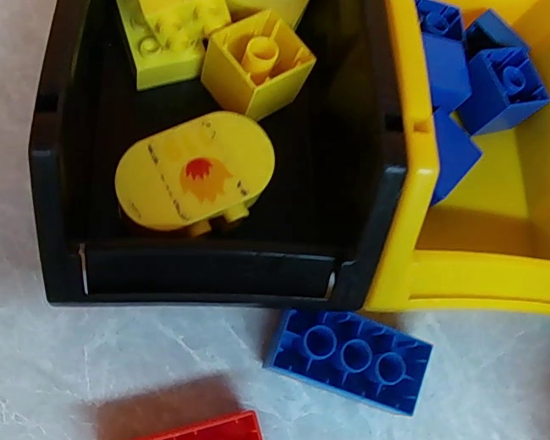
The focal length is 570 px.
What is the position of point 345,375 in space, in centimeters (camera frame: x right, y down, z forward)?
(2.9, 6.2, 22.3)

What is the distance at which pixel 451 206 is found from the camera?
27.2 cm

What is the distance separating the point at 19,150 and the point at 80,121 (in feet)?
0.182

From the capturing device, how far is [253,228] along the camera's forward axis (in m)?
0.243

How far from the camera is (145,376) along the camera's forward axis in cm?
22.3

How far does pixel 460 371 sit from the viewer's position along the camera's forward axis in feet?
0.833

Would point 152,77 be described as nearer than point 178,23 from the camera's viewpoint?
No

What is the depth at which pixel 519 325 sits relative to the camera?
0.268 metres

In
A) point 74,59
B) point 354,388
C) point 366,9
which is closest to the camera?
point 74,59

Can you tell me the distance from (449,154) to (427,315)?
77 mm

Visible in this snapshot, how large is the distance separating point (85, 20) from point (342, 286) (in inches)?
5.28

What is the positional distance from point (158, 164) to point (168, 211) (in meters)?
0.019

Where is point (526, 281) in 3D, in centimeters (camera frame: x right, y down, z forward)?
(10.9, 2.3, 22.7)

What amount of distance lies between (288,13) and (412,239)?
0.119m

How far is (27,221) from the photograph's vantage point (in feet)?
0.755

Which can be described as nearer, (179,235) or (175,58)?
(179,235)

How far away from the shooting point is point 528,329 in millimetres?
269

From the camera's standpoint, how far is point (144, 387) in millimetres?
222

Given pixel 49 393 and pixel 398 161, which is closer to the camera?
pixel 398 161

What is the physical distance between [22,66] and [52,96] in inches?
4.15

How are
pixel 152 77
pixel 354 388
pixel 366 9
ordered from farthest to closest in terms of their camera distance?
pixel 152 77 → pixel 354 388 → pixel 366 9

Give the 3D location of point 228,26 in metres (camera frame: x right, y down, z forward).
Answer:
(-0.018, -0.082, 0.228)

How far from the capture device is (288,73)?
228 millimetres
